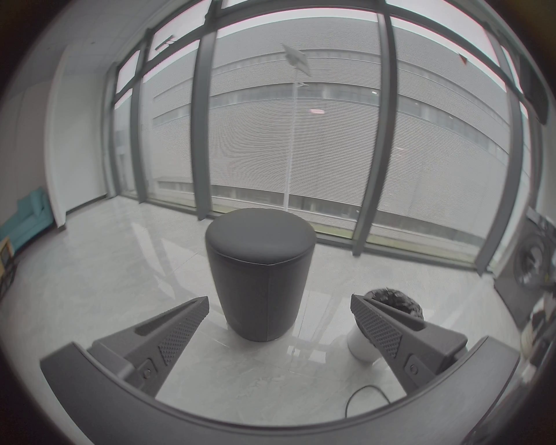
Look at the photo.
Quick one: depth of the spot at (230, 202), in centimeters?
It's 130.5 centimeters away.
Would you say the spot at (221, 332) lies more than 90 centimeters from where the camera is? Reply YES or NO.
NO.
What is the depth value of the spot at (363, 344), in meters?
Roughly 0.384 meters.
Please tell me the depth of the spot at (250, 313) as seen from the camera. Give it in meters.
Roughly 0.373 meters.
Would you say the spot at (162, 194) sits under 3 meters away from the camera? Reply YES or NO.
YES.
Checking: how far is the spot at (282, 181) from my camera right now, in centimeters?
I'd say 108.9 centimeters.
